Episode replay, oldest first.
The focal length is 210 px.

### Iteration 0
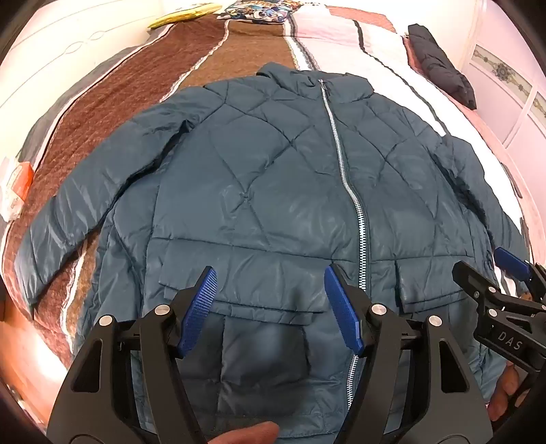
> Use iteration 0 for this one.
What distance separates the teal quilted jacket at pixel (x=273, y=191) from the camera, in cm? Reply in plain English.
It's about 19.6 centimeters away.

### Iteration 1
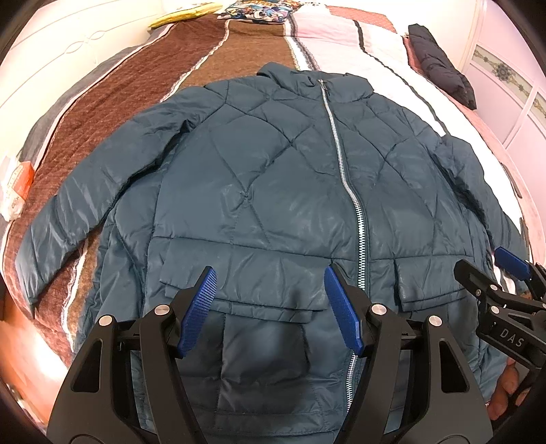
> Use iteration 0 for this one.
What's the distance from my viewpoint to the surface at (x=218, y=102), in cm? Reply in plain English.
Around 28.0 centimeters.
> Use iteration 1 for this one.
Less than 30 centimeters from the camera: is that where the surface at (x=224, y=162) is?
yes
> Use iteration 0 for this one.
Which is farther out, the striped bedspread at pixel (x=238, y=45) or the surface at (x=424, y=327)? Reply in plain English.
The striped bedspread at pixel (x=238, y=45) is further away.
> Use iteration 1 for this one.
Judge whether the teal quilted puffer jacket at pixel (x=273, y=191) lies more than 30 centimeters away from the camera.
no
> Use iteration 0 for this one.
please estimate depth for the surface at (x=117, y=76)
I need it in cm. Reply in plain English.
Its depth is about 40.3 centimeters.
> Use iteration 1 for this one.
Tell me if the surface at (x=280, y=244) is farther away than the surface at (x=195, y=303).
yes
